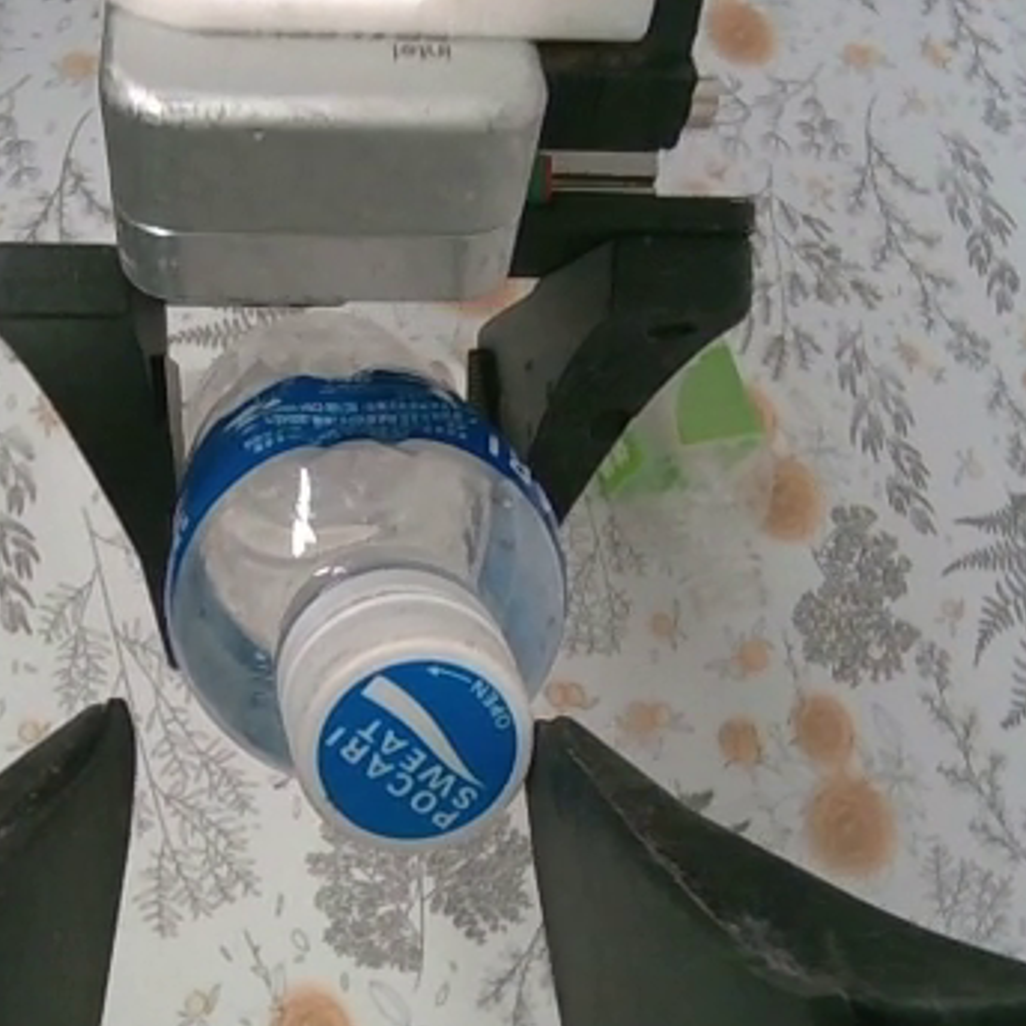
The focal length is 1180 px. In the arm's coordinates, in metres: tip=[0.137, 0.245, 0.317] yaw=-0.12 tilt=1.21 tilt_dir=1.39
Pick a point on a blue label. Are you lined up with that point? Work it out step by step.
Blue label: at (419, 750)
Where the gripper would land if lowered vertically: (329, 739)
Offset right in the picture: about 0.009 m
Offset up in the picture: about -0.003 m
Picture right, in the arm's axes = (cos(yaw), sin(yaw)) = (cos(-0.12), sin(-0.12)) = (0.993, -0.120)
Picture up, in the arm's axes = (-sin(yaw), cos(yaw)) = (0.120, 0.993)
Move = offset right * picture right + offset up * picture up = 0.009 * (0.993, -0.120) + (-0.003) * (0.120, 0.993) = (0.009, -0.004) m
New position = tip + move = (0.137, 0.245) + (0.009, -0.004) = (0.146, 0.241) m
Distance to move = sqrt(0.009^2 + (-0.004)^2) = 0.010 m
Lined up (within 0.02 m)? 0.010 < 0.02, so yes
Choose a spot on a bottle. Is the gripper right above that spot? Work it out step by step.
Bottle: at (368, 580)
Where the gripper would land if lowered vertically: (329, 739)
Offset right in the picture: about 0.004 m
Offset up in the picture: about 0.020 m
Picture right, in the arm's axes = (cos(yaw), sin(yaw)) = (cos(-0.12), sin(-0.12)) = (0.993, -0.120)
Picture up, in the arm's axes = (-sin(yaw), cos(yaw)) = (0.120, 0.993)
Move = offset right * picture right + offset up * picture up = 0.004 * (0.993, -0.120) + 0.020 * (0.120, 0.993) = (0.006, 0.019) m
New position = tip + move = (0.137, 0.245) + (0.006, 0.019) = (0.143, 0.264) m
Distance to move = sqrt(0.006^2 + 0.019^2) = 0.01992 m
Lined up (within 0.02 m)? 0.01992 < 0.02, so yes
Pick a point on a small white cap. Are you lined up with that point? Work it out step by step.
Small white cap: at (401, 684)
Where the gripper would land if lowered vertically: (329, 739)
Offset right in the picture: about 0.006 m
Offset up in the picture: about 0.004 m
Picture right, in the arm's axes = (cos(yaw), sin(yaw)) = (cos(-0.12), sin(-0.12)) = (0.993, -0.120)
Picture up, in the arm's axes = (-sin(yaw), cos(yaw)) = (0.120, 0.993)
Move = offset right * picture right + offset up * picture up = 0.006 * (0.993, -0.120) + 0.004 * (0.120, 0.993) = (0.006, 0.003) m
New position = tip + move = (0.137, 0.245) + (0.006, 0.003) = (0.143, 0.248) m
Distance to move = sqrt(0.006^2 + 0.003^2) = 0.007 m
Lined up (within 0.02 m)? 0.007 < 0.02, so yes
